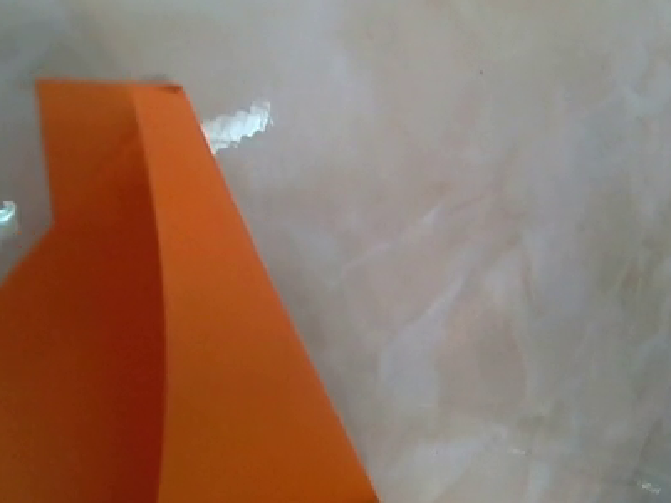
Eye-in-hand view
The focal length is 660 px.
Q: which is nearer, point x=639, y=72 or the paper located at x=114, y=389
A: the paper located at x=114, y=389
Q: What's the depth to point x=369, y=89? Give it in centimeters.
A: 9.1 cm
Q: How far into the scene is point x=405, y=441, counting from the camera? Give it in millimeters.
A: 98 mm
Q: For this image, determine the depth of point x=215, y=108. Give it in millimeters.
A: 78 mm
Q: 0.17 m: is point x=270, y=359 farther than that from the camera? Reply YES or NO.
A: NO
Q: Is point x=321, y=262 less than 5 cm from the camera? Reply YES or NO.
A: NO
